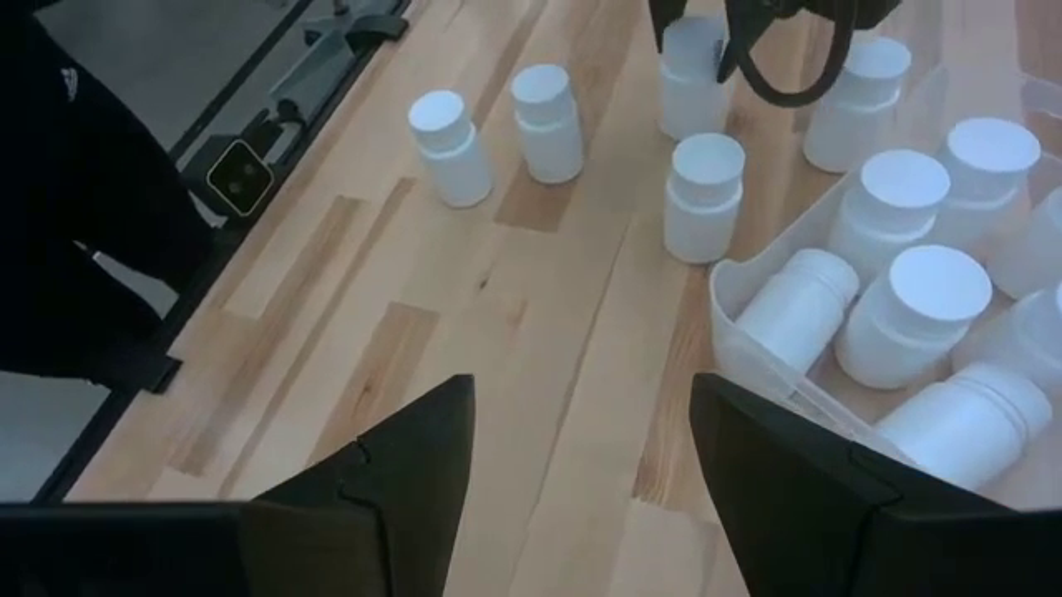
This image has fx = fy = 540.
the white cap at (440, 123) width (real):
3.4 centimeters
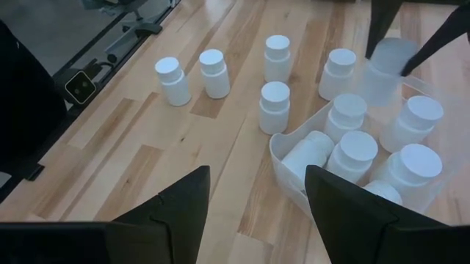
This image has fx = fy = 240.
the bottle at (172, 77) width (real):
3.7 centimeters
